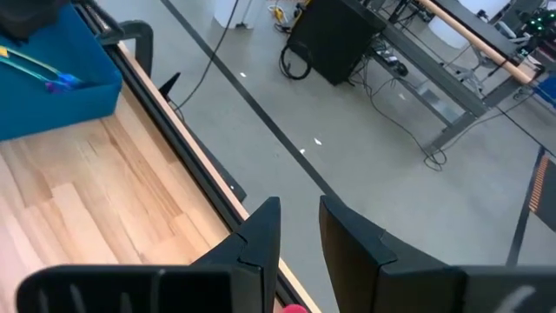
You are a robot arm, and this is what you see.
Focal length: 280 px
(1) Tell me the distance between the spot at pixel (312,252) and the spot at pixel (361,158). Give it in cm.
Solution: 87.5 centimetres
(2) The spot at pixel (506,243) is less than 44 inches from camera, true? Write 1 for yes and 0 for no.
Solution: 0
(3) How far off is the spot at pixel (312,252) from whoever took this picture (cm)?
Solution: 140.1 centimetres
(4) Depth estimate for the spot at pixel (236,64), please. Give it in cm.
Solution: 207.7 centimetres
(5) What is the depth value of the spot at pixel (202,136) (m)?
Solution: 1.556 metres
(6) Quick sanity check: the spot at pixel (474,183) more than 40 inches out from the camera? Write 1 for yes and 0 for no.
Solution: 1
